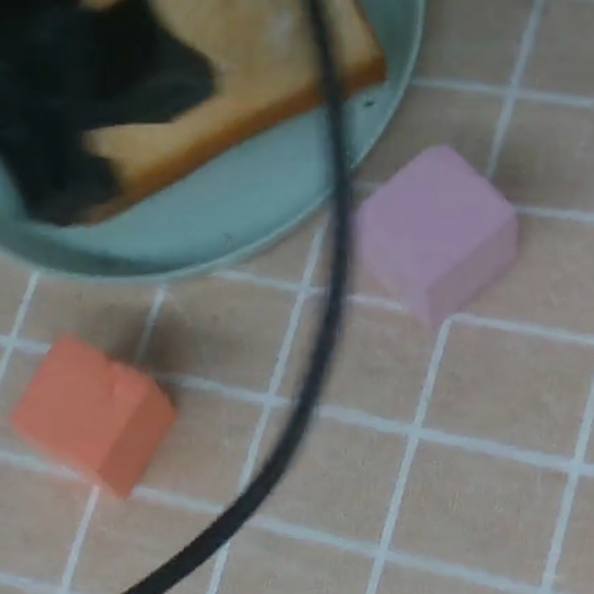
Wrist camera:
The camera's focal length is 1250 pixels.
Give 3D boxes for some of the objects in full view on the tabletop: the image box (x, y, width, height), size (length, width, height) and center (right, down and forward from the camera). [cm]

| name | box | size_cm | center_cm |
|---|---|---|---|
| purple block | [356, 145, 162, 182] | [4.2, 3.9, 3.6] | [4.2, -1.3, 40.7] |
| orange block | [11, 336, 166, 161] | [4.0, 3.6, 3.5] | [-6.4, 4.2, 40.3] |

